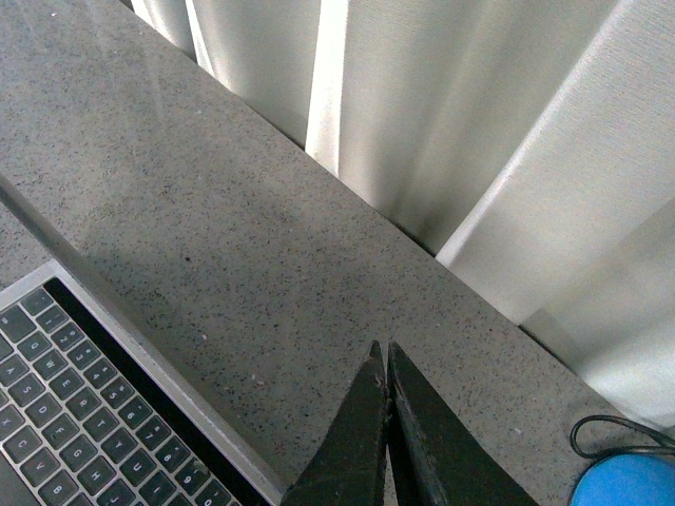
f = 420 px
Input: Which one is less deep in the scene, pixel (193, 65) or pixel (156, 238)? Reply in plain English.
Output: Should be pixel (156, 238).
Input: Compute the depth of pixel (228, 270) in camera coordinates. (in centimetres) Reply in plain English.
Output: The depth is 34.6 centimetres.
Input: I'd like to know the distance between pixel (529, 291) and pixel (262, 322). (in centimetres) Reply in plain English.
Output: That's roughly 21.0 centimetres.
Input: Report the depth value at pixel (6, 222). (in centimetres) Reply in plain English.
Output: About 33.8 centimetres from the camera.
